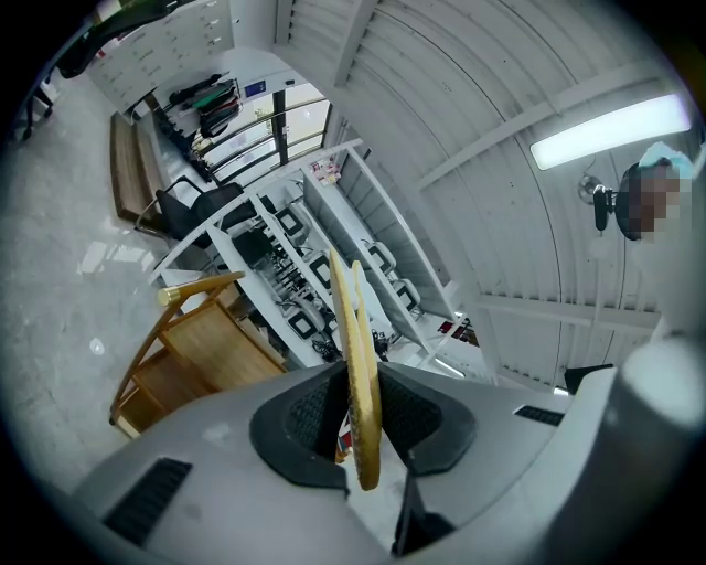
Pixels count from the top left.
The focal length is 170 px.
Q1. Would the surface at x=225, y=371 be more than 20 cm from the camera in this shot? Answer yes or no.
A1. Yes.

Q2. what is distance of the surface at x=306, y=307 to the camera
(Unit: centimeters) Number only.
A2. 126.6

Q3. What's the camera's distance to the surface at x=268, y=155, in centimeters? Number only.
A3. 452.5

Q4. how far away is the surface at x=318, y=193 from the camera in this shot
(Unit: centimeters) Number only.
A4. 111.4

